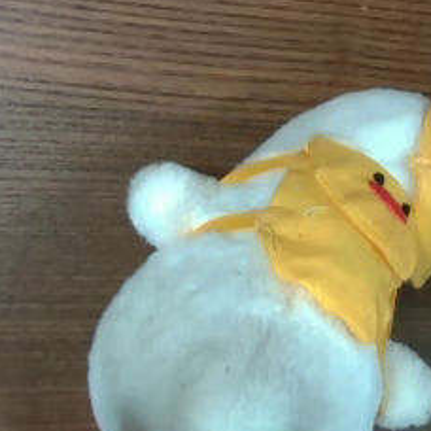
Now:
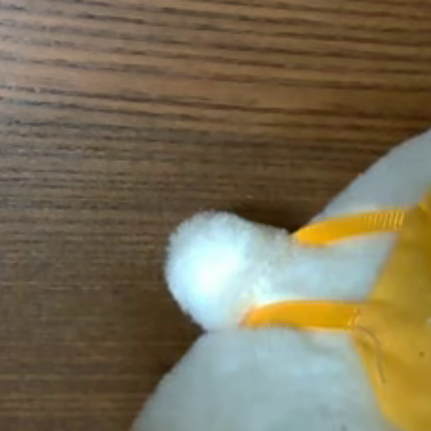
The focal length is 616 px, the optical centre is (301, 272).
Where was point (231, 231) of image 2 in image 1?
[174, 172]
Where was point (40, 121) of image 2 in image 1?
[32, 104]
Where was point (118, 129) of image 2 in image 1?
[90, 110]
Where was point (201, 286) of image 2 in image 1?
[153, 212]
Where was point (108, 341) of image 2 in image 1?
[80, 276]
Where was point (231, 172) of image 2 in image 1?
[176, 143]
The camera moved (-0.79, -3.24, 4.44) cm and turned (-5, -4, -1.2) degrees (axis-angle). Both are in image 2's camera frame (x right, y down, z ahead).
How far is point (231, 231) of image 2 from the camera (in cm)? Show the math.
Match in image 1: (174, 172)
Lens distortion: small
Corrected for the turn = (174, 172) rotated by (5, 4, 1.2) degrees = (219, 115)
Shift in y = 115 - 231 = -116 px
Pixels from centre = 115 - 272 = -157 px
Depth = (focal length * move down - pixels from centre * move ahead) / shift = (616 * (-3.24) - (-157) * 4.44) / (-116) = (-1995.84 - (-697.08)) / (-116) = -1298.76 / (-116) = 11.2 cm
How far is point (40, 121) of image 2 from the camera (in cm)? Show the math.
Match in image 1: (32, 104)
Lens distortion: small
Corrected for the turn = (32, 104) rotated by (5, 4, 1.2) degrees = (79, 45)
Shift in y = 45 - 121 = -76 px
Pixels from centre = 45 - 272 = -227 px
Depth = (focal length * move down - pixels from centre * move ahead) / shift = (616 * (-3.24) - (-227) * 4.44) / (-76) = (-1995.84 - (-1007.88)) / (-76) = -987.96 / (-76) = 13.0 cm
